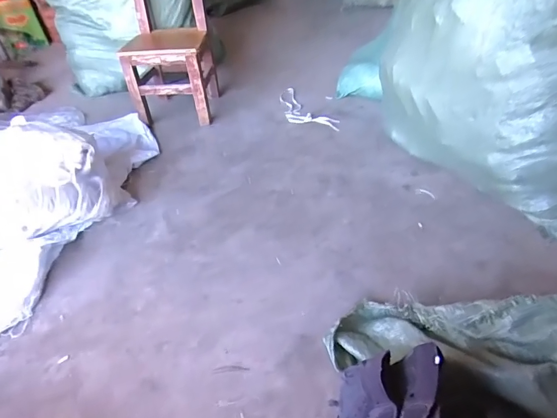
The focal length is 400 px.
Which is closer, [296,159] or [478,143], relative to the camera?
[478,143]

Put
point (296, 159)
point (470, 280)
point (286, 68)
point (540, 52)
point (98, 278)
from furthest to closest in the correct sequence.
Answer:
point (286, 68) > point (296, 159) > point (98, 278) > point (470, 280) > point (540, 52)

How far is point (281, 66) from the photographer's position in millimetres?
2407

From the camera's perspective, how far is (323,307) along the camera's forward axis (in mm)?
974

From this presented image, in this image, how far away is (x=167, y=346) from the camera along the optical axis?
930mm

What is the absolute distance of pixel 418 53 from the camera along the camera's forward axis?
1.082 meters

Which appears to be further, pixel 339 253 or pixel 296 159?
pixel 296 159

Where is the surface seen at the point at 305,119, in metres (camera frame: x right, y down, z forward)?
(0.115, -0.375, 1.662)

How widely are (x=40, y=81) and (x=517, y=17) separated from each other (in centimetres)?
227.9

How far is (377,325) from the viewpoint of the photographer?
89.9 centimetres

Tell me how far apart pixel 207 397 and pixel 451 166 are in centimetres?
93.9

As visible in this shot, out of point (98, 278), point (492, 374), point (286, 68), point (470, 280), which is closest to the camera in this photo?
point (492, 374)

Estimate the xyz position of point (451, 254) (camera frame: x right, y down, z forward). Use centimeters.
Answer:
(49.0, 13.0, 111.9)

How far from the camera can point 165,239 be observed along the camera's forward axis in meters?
1.183

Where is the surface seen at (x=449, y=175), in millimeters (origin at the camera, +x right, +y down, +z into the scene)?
(557, -111, 1292)

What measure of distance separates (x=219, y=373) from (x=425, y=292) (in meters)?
0.550

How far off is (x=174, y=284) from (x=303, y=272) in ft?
1.139

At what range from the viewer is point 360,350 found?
32.84 inches

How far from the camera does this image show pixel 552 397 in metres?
0.645

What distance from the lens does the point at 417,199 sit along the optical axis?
1222 millimetres

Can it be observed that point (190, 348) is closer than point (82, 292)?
Yes

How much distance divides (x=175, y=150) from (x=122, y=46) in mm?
598

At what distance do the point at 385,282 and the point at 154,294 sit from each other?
2.037 ft
